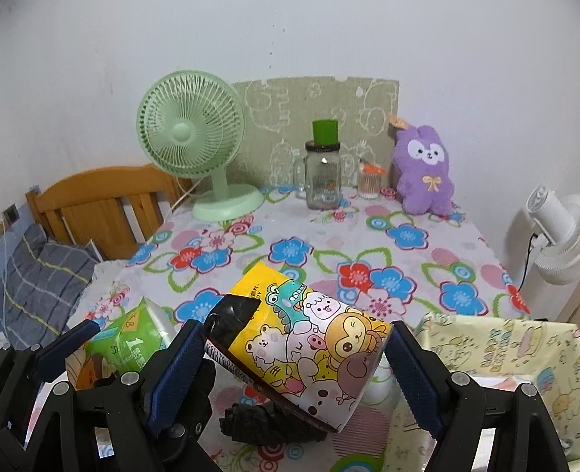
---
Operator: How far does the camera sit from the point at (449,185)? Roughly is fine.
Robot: approximately 50 cm
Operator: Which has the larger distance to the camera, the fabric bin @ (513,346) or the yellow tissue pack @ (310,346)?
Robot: the fabric bin
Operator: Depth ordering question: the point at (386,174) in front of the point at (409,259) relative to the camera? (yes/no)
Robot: no
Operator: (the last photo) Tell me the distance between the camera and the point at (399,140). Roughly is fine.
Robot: approximately 54 cm
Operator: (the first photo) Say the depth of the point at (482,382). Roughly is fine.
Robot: approximately 19 cm
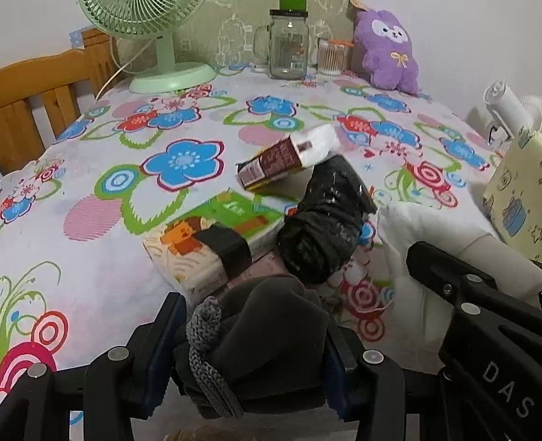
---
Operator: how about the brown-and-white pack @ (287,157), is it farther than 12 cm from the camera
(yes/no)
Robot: yes
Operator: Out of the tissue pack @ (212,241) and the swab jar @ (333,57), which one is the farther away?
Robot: the swab jar
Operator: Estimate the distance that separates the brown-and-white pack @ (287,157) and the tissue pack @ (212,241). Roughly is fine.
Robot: approximately 7 cm
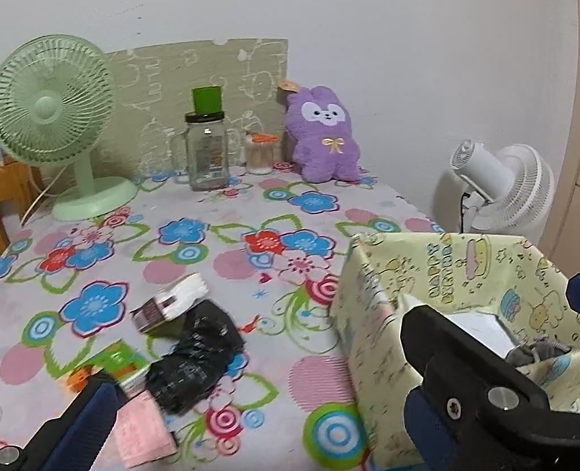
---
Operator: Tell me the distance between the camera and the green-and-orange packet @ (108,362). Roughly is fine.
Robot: approximately 22 cm
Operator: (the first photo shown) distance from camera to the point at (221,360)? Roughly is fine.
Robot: approximately 10 cm
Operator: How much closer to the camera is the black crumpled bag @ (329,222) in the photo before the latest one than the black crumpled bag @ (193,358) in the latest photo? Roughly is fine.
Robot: 8 cm
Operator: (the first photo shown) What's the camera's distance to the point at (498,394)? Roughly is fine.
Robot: approximately 5 cm
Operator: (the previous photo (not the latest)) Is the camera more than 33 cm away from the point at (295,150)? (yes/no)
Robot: no
